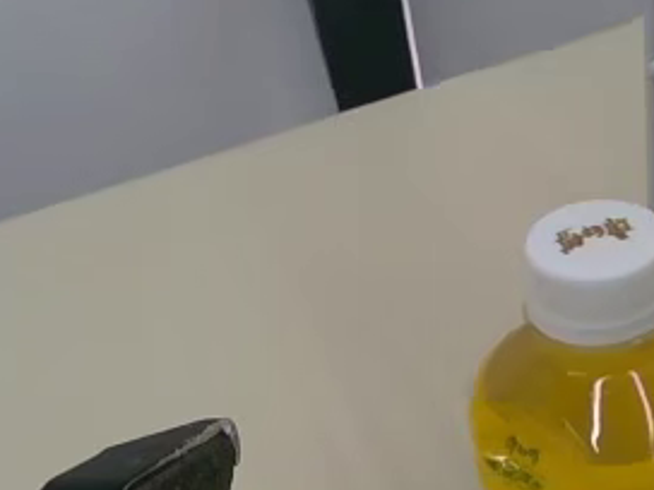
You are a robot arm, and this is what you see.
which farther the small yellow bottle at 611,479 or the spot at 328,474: spot at 328,474
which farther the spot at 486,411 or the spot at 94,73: spot at 94,73
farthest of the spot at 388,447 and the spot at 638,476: spot at 388,447
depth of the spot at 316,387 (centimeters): 39.9
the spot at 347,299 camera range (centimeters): 44.7
